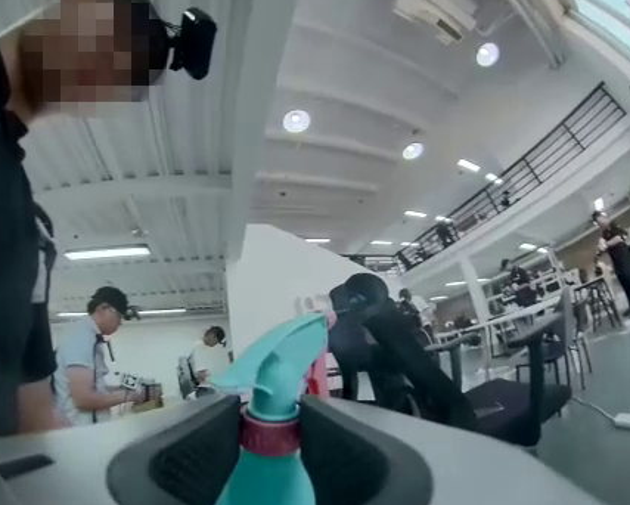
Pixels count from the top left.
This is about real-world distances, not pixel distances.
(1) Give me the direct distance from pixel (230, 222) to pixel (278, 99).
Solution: about 3.38 meters
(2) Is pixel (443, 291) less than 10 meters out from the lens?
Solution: yep
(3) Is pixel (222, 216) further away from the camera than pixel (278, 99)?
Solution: nope
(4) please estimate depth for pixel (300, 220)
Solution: about 7.27 meters
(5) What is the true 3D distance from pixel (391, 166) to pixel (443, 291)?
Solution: about 4.03 meters
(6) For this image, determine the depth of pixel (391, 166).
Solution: about 6.73 meters
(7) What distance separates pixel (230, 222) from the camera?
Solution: about 2.53 meters
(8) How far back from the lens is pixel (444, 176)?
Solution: about 6.67 meters
